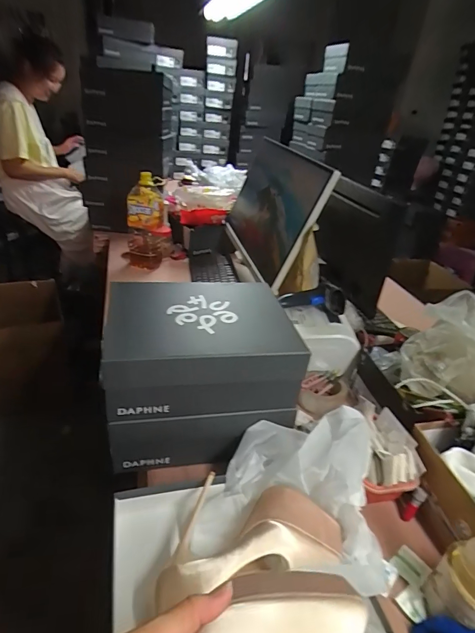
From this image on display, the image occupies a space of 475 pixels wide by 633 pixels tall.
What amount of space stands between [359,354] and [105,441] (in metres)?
1.122

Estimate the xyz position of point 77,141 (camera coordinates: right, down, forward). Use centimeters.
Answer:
(-74.9, -82.0, 181.1)

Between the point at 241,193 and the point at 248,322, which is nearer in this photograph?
the point at 248,322

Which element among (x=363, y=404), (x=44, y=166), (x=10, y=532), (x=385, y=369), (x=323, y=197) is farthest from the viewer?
(x=44, y=166)

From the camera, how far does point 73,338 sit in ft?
4.937

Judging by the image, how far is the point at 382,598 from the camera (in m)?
0.508

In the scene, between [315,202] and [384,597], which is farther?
[315,202]

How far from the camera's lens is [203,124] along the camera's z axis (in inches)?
99.65

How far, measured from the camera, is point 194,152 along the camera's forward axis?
2.584 meters

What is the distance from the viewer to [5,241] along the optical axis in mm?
2270

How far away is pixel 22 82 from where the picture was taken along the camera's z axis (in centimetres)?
165.2

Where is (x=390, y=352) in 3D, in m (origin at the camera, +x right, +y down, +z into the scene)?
(0.319, 0.075, 0.807)

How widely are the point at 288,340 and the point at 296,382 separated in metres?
0.068

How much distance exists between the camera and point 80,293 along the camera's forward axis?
1.655 m

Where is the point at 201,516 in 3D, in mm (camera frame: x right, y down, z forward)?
(-50, 281, 544)

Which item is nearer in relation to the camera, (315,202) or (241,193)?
(315,202)

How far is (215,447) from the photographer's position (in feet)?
2.135

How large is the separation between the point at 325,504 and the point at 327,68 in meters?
1.983

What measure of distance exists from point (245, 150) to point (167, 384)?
242.4 centimetres

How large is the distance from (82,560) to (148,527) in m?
1.004

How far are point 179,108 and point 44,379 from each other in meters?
1.750

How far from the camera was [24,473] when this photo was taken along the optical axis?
143.2 cm

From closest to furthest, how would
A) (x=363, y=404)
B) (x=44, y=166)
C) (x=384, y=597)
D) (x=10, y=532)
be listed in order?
(x=384, y=597) < (x=363, y=404) < (x=10, y=532) < (x=44, y=166)
